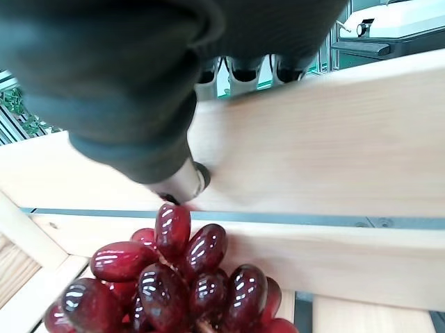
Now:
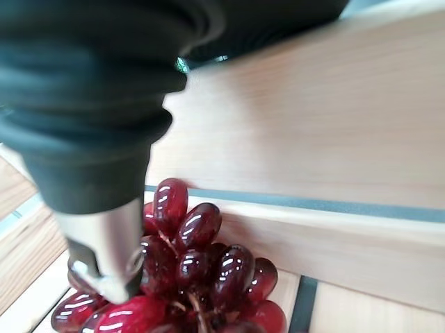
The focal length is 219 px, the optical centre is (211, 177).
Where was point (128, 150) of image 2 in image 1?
on the gripper
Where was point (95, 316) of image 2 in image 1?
out of view
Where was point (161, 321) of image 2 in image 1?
out of view
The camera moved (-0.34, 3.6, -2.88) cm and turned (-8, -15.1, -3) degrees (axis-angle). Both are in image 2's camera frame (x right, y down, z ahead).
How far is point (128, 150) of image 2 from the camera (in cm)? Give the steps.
Same point in image 1: it moves with the camera, so can't triangulate
Estimated depth: about 5.3 cm
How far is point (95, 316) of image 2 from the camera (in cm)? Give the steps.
Same point in image 1: out of view, so can't triangulate
Estimated depth: about 10.3 cm
